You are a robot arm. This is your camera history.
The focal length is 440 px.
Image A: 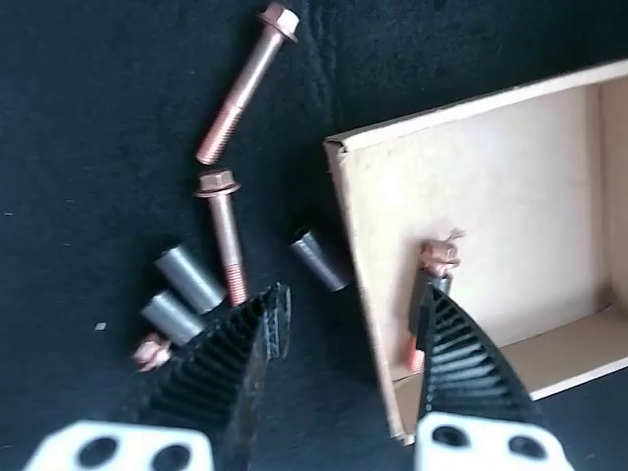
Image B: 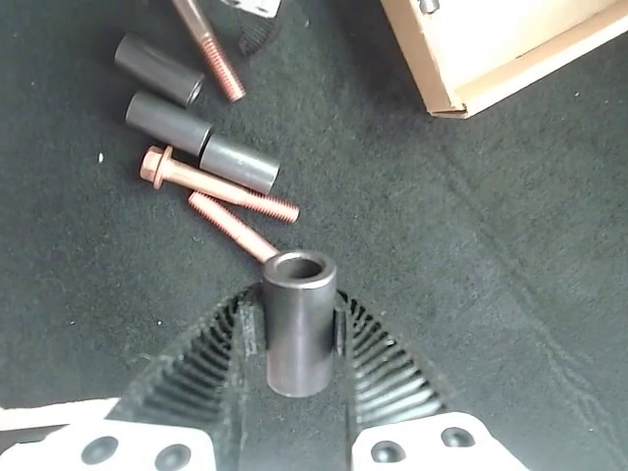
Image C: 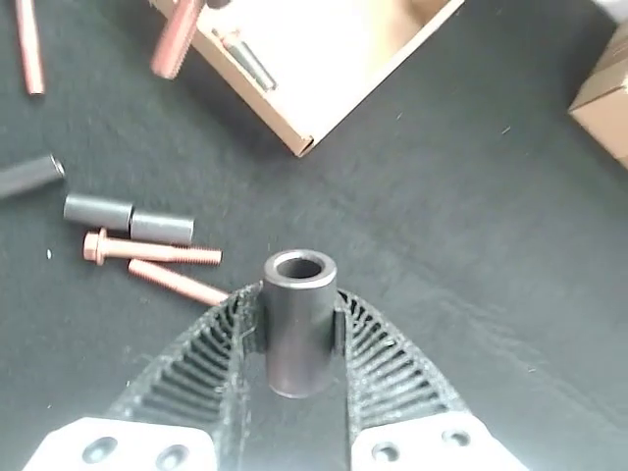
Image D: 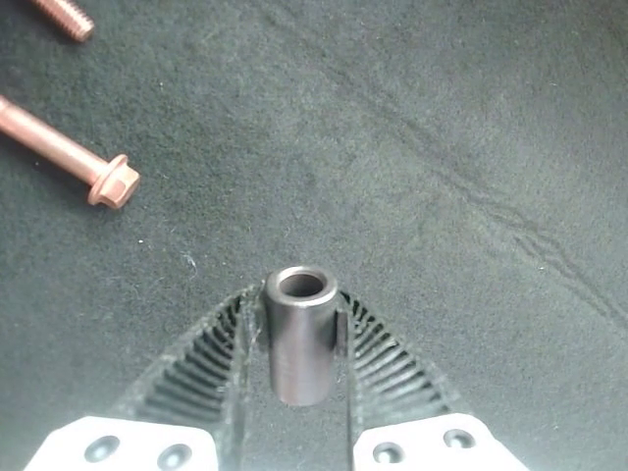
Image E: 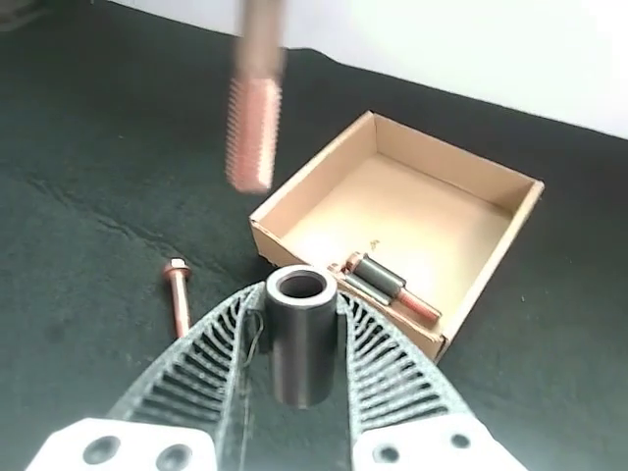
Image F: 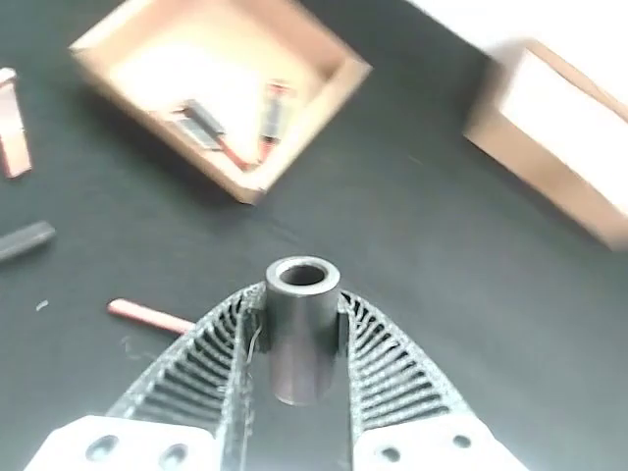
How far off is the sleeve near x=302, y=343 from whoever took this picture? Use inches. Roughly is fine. 5
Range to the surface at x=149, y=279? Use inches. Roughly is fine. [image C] 11
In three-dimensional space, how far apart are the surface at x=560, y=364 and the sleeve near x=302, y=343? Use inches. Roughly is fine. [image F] 15
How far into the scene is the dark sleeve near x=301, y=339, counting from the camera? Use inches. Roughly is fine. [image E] 5
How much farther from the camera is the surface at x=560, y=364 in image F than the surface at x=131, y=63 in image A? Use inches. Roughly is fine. 8
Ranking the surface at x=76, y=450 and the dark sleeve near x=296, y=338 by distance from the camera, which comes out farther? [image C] dark sleeve near x=296, y=338
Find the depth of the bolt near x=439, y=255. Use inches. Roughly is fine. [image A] 9
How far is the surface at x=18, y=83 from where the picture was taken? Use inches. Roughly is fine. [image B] 8
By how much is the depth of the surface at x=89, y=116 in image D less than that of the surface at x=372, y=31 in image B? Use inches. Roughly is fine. 2
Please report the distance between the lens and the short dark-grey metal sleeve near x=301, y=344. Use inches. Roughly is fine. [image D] 5
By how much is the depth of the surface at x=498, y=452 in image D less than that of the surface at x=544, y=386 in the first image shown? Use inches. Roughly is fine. 6
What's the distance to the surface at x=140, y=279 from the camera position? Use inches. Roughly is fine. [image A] 9
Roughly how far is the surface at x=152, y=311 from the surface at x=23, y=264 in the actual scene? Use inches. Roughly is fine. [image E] 5
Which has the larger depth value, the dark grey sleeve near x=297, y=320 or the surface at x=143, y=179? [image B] surface at x=143, y=179
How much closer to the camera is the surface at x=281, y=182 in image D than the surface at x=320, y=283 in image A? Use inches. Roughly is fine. 2
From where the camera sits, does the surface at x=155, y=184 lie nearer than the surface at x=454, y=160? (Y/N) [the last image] Y.
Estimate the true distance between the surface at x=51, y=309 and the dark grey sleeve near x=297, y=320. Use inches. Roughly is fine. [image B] 7
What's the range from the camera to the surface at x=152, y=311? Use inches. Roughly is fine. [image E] 13
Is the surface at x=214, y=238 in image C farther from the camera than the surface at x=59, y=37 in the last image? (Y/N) N.
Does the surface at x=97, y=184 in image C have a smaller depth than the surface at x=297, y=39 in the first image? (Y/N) N.
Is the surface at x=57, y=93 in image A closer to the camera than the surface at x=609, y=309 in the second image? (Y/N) Y.
